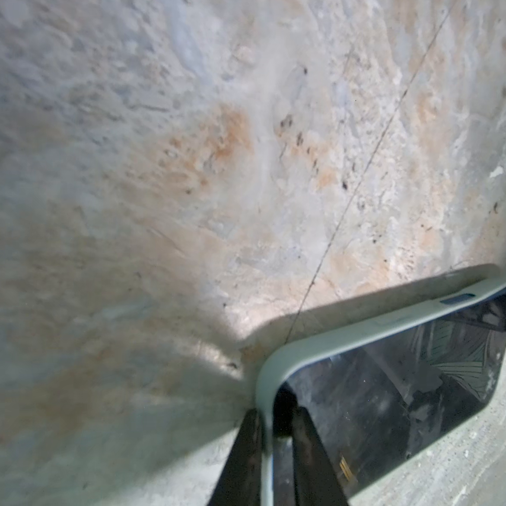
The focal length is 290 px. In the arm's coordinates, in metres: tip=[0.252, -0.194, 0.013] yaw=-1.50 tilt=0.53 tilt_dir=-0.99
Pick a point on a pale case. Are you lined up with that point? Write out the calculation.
Pale case: pixel (360, 336)
Going straight down, the gripper lands at: (272, 423)
Gap right in the picture ≈ 0.034 m
Gap up in the picture ≈ 0.022 m
Picture right, in the arm's axes = (cos(yaw), sin(yaw)) = (cos(-1.50), sin(-1.50)) = (0.071, -0.997)
Picture up, in the arm's axes = (-sin(yaw), cos(yaw)) = (0.997, 0.071)
Move = gap right × picture right + gap up × picture up = 0.034 × (0.071, -0.997) + 0.022 × (0.997, 0.071) = (0.024, -0.032) m
Goal = tip + move = (0.252, -0.194) + (0.024, -0.032) = (0.276, -0.226) m
Distance to move = √(0.024² + (-0.032)²) = 0.040 m
Lined up (within 0.02 m)? 0.040 ≥ 0.02, so no
